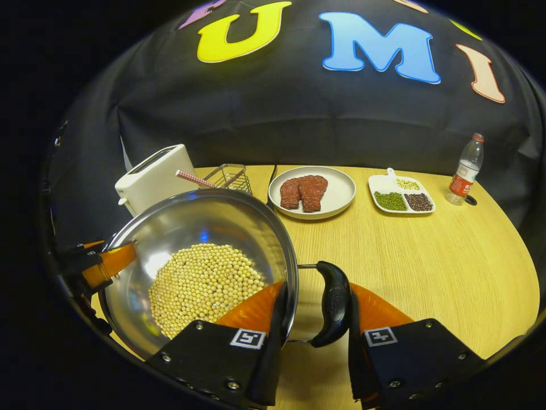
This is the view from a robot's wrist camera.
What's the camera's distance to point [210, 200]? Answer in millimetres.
239 mm
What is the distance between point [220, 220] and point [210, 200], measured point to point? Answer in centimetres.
3.2 cm
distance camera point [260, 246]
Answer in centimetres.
20.5 cm
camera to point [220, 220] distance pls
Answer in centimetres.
24.2 cm
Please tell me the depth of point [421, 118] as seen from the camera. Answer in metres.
0.341 m
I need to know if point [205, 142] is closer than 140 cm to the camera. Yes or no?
yes
